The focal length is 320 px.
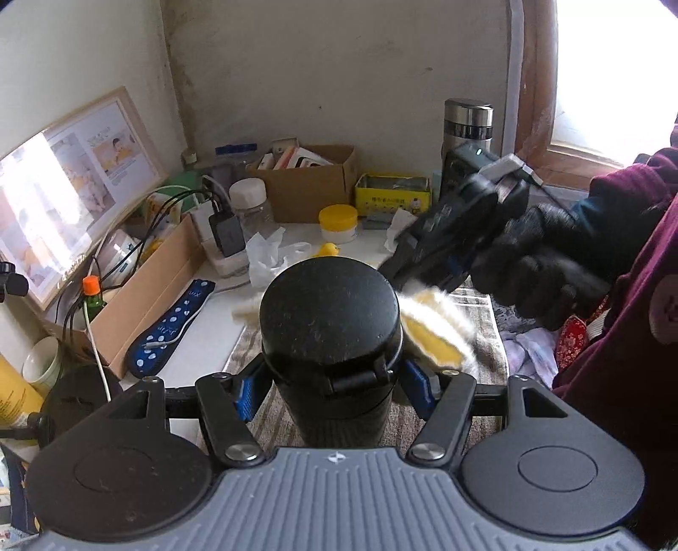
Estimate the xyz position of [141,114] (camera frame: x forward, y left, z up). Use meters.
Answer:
(0.508, 0.407, 0.354)

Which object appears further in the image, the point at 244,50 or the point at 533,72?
the point at 244,50

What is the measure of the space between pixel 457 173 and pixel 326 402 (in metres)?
0.22

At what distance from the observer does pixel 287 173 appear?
53.5cm

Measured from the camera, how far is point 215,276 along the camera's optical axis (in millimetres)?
503

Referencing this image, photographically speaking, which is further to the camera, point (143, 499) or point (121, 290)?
point (121, 290)

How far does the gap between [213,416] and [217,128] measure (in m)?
0.72

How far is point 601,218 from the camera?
0.618 feet

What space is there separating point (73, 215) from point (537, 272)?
59.0 cm

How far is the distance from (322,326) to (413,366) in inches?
1.57

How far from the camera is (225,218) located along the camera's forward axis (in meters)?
0.47

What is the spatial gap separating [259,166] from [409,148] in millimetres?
297

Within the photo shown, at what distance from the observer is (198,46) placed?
0.50 m

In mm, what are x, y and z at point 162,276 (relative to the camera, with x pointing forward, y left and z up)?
(431, 260, 10)

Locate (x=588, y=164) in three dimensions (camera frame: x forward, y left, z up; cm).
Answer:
(47.9, -53.8, 25.1)

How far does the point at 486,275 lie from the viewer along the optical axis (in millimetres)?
213

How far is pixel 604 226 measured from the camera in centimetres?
18.5

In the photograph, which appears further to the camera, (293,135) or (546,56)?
(293,135)

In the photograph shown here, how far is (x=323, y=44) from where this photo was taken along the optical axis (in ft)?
1.57

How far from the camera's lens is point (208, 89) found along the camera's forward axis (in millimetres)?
571

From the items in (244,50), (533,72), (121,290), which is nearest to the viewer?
(121,290)

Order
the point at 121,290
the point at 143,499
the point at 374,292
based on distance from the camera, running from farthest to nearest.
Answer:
1. the point at 121,290
2. the point at 374,292
3. the point at 143,499

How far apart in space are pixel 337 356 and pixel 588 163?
0.71 meters
